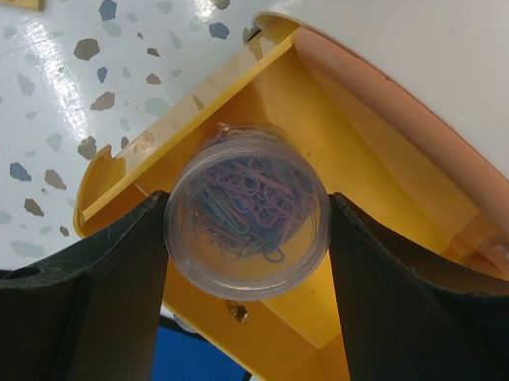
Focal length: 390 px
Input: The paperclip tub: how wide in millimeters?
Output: 57
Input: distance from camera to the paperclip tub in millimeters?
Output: 134
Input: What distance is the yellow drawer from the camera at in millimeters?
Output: 258
